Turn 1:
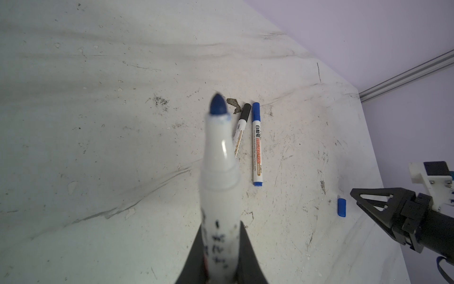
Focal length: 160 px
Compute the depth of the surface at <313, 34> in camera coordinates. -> It's roughly 447 mm from the lens.
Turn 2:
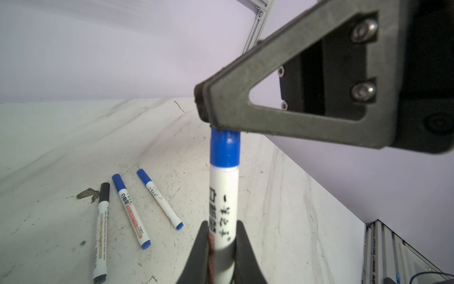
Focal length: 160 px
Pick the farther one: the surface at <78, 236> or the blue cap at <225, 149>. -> The surface at <78, 236>, I'd say.
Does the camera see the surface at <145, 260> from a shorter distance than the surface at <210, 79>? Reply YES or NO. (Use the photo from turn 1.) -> YES.
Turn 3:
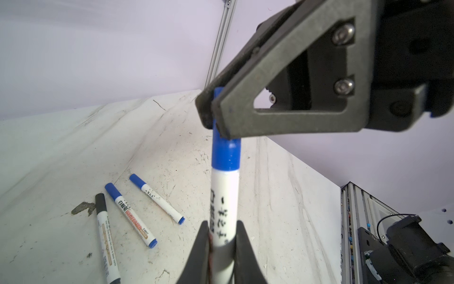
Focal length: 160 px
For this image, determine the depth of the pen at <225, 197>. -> Roughly 69 mm.
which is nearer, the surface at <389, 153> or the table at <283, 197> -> It's the table at <283, 197>.
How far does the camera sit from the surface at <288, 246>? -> About 337 mm.
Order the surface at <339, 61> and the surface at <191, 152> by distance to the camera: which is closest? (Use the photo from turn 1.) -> It's the surface at <191, 152>.
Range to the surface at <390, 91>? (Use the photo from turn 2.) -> 62 mm, roughly.
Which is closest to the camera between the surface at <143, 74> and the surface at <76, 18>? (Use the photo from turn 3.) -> The surface at <76, 18> is closer to the camera.
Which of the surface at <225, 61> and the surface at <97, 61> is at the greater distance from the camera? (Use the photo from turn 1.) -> The surface at <225, 61> sits farther back.
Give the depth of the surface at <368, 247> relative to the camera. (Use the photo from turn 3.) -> Roughly 395 mm from the viewpoint.
